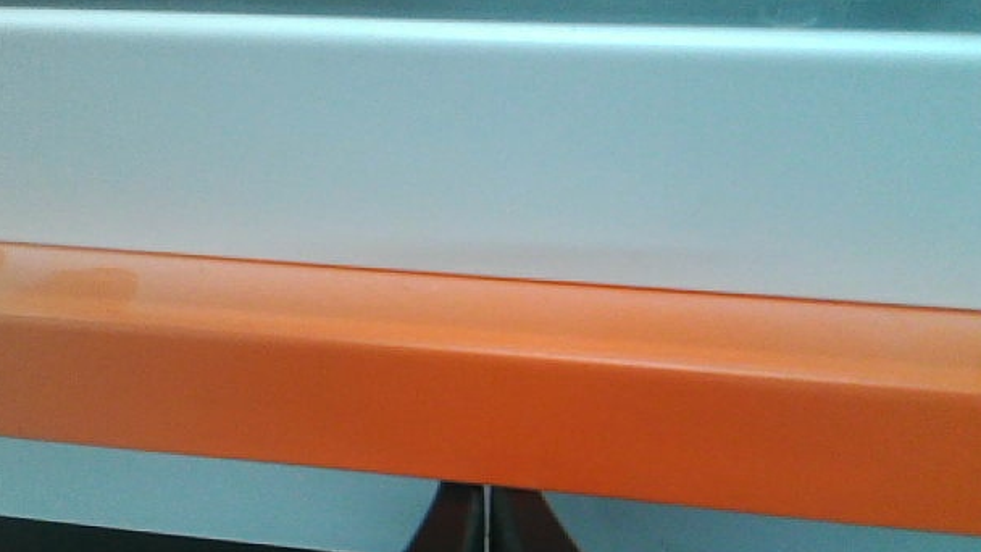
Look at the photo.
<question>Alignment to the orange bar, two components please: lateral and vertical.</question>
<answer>1.7in right and 1.0in up to line up with the orange bar.</answer>
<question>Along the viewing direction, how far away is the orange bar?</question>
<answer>Its depth is about 4.0in.</answer>
